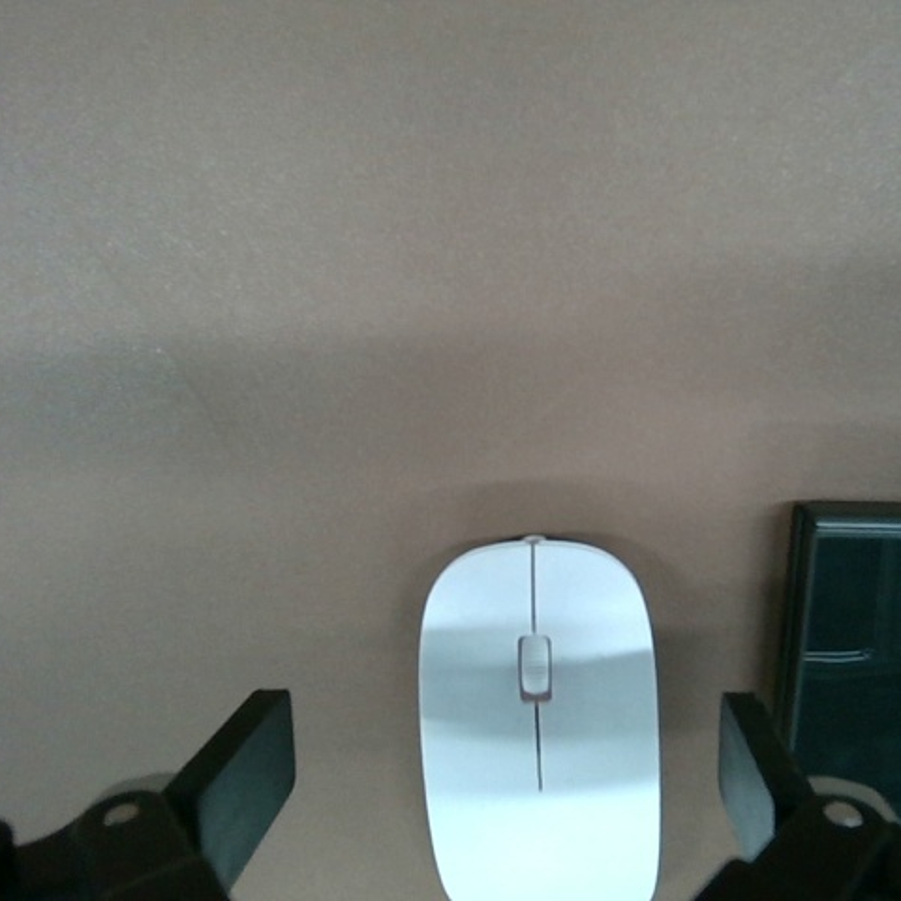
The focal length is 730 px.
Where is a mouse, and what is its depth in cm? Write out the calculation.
Location: (535, 667)
Edge pixels: (421, 717), (657, 717)
Span in the image = 657 - 421 = 236 px
Physical span ≈ 5.6 cm
Distance from the camera = focal length × physical span / span in the image = 730 × 5.6 / 236 = 17.3 cm
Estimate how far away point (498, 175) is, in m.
0.162
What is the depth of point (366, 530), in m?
0.183
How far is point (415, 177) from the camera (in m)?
0.162
